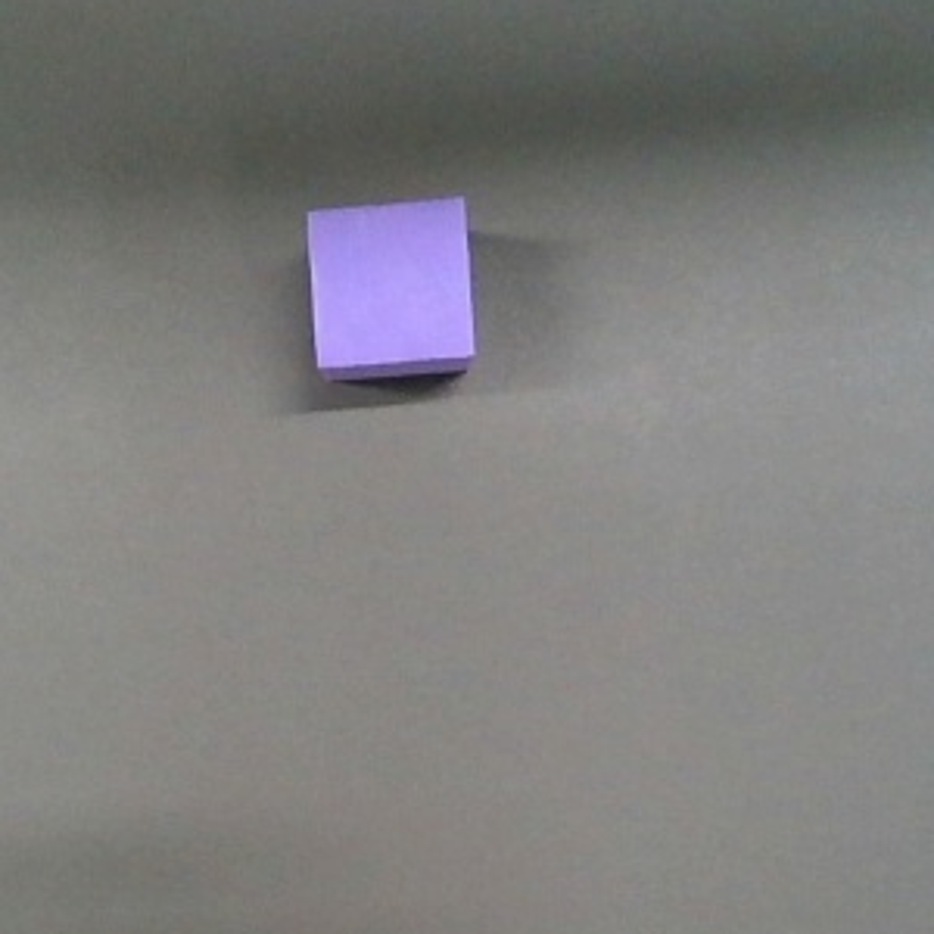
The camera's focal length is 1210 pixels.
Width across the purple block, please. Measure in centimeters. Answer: 6.2 cm
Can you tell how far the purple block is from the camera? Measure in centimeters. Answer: 46.6 cm
